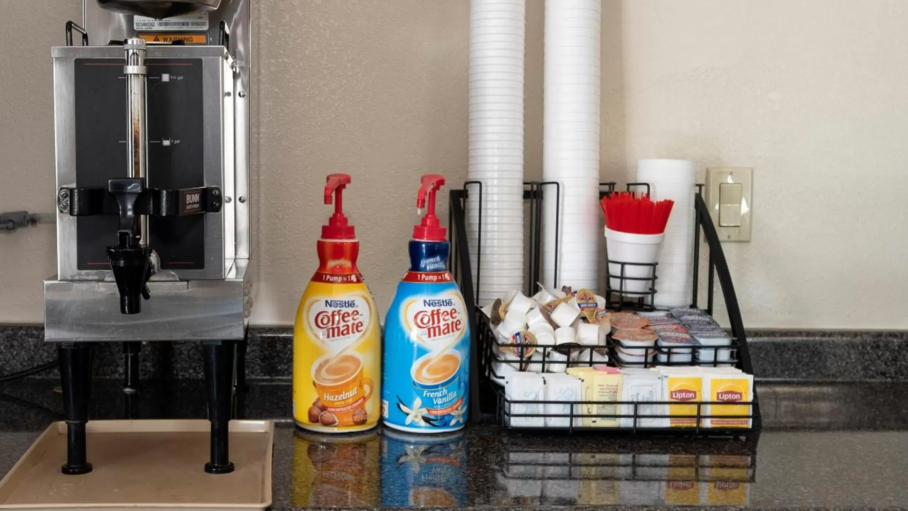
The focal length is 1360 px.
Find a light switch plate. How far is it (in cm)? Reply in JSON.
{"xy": [730, 201], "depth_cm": 200.9}
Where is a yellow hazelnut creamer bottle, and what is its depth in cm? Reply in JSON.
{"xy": [337, 336], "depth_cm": 170.2}
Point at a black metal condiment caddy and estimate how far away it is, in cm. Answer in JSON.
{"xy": [596, 354], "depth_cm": 175.6}
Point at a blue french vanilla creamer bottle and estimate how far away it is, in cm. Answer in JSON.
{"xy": [427, 335], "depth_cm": 169.0}
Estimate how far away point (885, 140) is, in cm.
203.3
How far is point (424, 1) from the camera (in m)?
1.996
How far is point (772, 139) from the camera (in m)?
2.022
